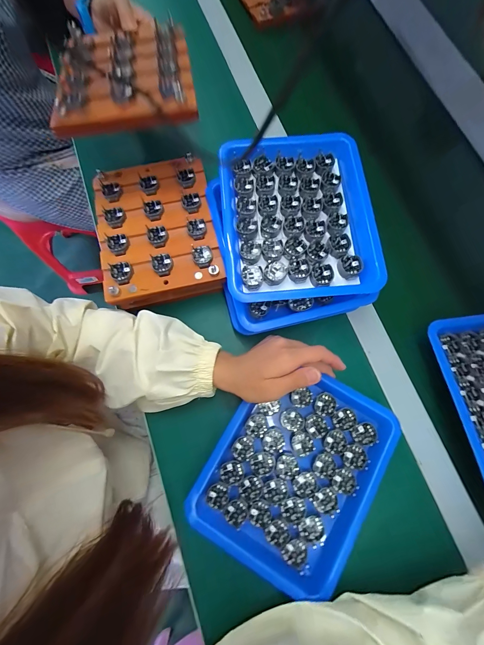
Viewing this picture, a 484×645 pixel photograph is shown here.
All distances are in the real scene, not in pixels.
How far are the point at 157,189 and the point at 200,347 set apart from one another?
8.56 inches

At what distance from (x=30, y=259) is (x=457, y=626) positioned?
1624mm

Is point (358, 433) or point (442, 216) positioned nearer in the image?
point (358, 433)

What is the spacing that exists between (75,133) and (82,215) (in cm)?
43.9

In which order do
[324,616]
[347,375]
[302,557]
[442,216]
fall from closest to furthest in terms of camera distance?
1. [324,616]
2. [302,557]
3. [347,375]
4. [442,216]

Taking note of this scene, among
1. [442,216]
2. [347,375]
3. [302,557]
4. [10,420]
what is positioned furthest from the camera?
[442,216]

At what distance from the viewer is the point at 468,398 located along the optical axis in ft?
1.10

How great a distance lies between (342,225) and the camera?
337 millimetres

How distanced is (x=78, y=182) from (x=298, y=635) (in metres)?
0.81

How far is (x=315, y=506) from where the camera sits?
1.034 feet

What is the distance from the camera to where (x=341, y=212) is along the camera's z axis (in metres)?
0.34

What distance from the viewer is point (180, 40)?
343 millimetres

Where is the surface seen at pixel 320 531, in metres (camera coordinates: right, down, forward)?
(0.087, 0.231, 0.307)

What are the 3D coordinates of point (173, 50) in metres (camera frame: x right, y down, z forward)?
(-0.081, -0.323, 0.330)

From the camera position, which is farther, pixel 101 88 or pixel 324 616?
pixel 101 88

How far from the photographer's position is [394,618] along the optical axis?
25.6 cm

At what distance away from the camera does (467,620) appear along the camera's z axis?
0.24 m

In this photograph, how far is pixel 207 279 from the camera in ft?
1.12

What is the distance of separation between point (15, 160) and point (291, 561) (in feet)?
2.56

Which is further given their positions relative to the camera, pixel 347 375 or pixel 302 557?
pixel 347 375

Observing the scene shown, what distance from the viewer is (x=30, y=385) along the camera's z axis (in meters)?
0.20

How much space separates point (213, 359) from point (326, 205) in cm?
23.3

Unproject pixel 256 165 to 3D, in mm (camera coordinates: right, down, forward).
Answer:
(18, -203, 359)
